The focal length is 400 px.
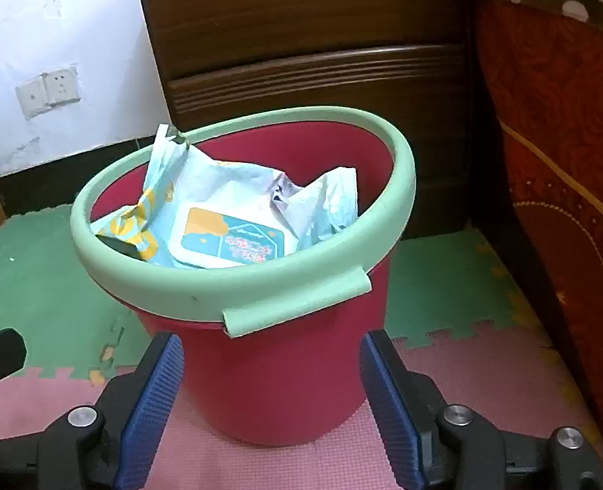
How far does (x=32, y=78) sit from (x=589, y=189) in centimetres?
105.5

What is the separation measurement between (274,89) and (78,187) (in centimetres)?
69.2

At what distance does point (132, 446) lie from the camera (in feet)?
0.240

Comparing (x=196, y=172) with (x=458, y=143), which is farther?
(x=458, y=143)

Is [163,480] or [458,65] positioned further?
[458,65]

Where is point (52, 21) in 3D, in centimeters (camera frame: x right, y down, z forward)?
(-55.0, -50.4, 66.3)

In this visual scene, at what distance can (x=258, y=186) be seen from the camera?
34.7cm

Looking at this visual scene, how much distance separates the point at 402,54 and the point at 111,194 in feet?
1.229

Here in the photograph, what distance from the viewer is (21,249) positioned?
749mm

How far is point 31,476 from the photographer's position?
0.059 metres

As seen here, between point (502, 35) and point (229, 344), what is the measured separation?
41.5cm

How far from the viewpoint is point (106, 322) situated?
1.763 ft

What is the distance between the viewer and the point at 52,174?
874 millimetres

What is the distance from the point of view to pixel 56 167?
86.4cm

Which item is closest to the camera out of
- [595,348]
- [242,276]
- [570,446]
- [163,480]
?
[570,446]

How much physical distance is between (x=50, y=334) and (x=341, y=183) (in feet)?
1.659

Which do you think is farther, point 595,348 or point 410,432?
point 595,348

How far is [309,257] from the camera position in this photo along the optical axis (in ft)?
0.641

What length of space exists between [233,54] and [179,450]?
451 millimetres

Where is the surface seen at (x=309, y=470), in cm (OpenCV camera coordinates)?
(1.1, 21.4, 33.6)

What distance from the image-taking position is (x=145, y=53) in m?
0.742

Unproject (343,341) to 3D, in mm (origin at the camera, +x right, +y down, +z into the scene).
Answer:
(29, 65, 263)

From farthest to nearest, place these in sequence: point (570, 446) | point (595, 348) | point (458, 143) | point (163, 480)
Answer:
point (458, 143) > point (163, 480) > point (595, 348) > point (570, 446)
